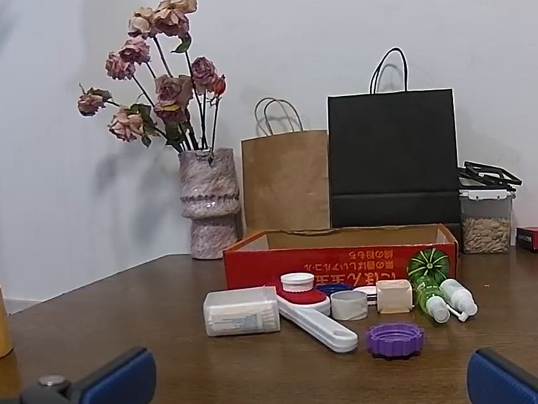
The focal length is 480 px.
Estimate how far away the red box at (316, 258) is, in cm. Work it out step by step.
True span ≈ 32.0 cm
Opposite edges: (223, 262), (456, 253)
Span in the image = √((456 − 223)² + (262 − 253)²) = 233 px
Distance from the camera = focal length × true span / span in the image = 480 × 32.0 / 233 = 65.9 cm
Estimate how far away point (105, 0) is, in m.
1.114
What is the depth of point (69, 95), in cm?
118.1
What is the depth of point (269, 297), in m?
0.530
